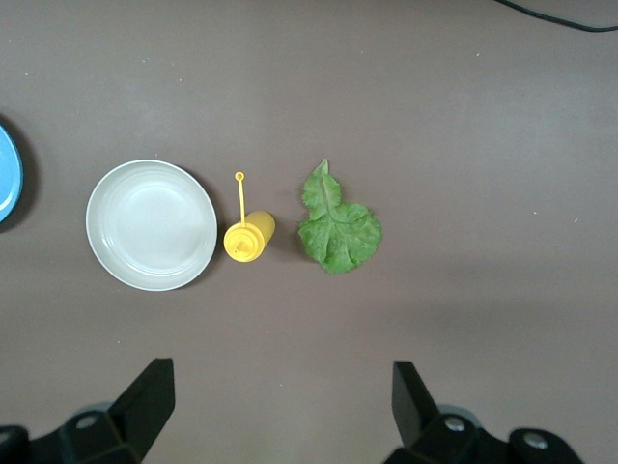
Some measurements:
How far is the surface at x=543, y=412 from where the picture was taken in centimeters? A rough figure will do.
63 cm
Measure the surface at x=113, y=294 to the surface at x=66, y=223, straight line. (in centimeters) A rough figure will do.
13 cm
What depth would a depth sensor at the camera report for the surface at x=408, y=25 in centimeters? A rough figure will do.
53 cm
Find the depth of the surface at x=245, y=139. (in centimeters) A rough figure will do.
56 cm
Give me the direct distance from the surface at x=594, y=202 to the surface at x=77, y=159. (in centimeters) A rough figure will do.
79 cm
Could you tell me how far apart the surface at x=408, y=25 and the surface at x=245, y=139 really are in centimeters? A rough figure will do.
29 cm
